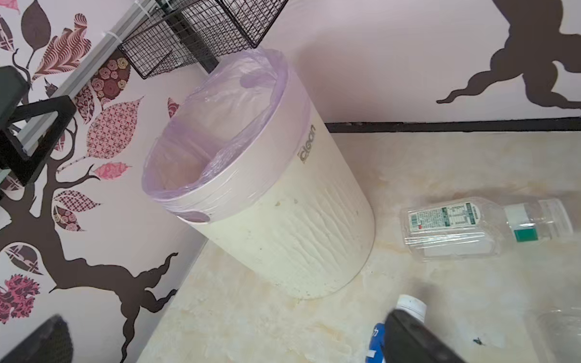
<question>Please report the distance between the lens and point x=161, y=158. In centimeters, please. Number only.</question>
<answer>48.5</answer>
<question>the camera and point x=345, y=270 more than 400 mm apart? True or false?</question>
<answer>true</answer>
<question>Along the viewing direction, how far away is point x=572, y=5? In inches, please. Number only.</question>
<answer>17.4</answer>
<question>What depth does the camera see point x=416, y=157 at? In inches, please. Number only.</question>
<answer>24.0</answer>
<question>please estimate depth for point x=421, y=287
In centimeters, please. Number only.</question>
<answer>49.2</answer>
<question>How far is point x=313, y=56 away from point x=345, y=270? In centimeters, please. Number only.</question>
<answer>38.5</answer>
